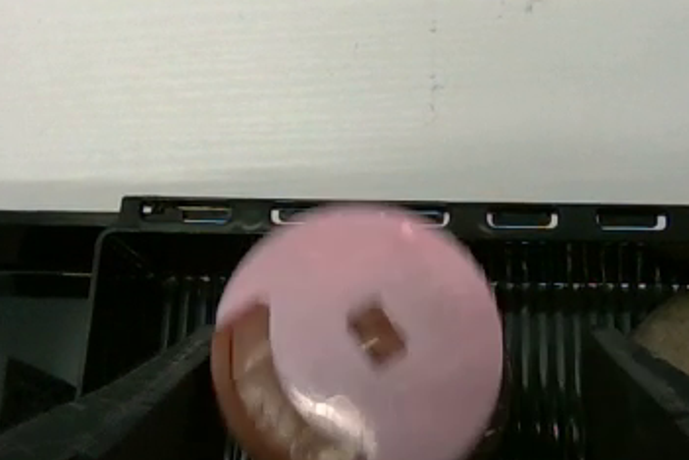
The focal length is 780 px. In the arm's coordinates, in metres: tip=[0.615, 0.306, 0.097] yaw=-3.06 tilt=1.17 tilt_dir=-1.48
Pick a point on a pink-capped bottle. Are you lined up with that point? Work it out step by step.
Pink-capped bottle: at (358, 350)
Going straight down, the gripper lands at: (405, 343)
Offset right in the picture ≈ -0.007 m
Offset up in the picture ≈ -0.006 m
Picture right, in the arm's axes = (cos(yaw), sin(yaw)) = (cos(-3.06), sin(-3.06)) = (-0.997, -0.082)
Picture up, in the arm's axes = (-sin(yaw), cos(yaw)) = (0.082, -0.997)
Move = offset right × picture right + offset up × picture up = -0.007 × (-0.997, -0.082) + (-0.006) × (0.082, -0.997) = (0.006, 0.007) m
Goal = tip + move = (0.615, 0.306) + (0.006, 0.007) = (0.621, 0.313) m
Length of the move = √(0.006² + 0.007²) = 0.009 m
Lined up (within 0.02 m)? 0.009 < 0.02, so yes
